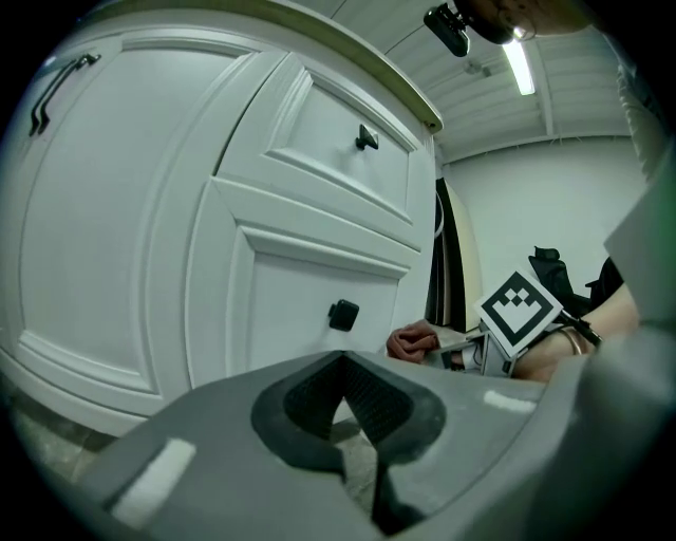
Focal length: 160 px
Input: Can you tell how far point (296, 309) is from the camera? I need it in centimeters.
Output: 14.7
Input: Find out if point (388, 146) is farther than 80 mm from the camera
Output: yes
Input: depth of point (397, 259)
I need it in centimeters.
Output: 21.5
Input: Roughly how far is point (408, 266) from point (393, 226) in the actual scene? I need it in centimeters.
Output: 6.6
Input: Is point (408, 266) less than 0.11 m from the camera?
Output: no
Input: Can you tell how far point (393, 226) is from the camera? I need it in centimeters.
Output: 21.1
